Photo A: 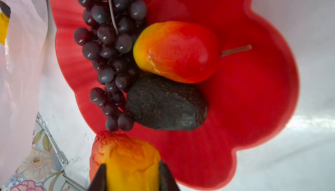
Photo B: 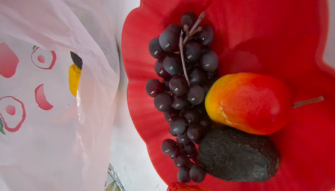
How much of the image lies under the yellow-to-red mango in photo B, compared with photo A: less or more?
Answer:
less
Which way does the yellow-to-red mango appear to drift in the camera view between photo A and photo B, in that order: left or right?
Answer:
right
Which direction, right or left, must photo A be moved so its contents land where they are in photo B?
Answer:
right
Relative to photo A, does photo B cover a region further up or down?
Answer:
up
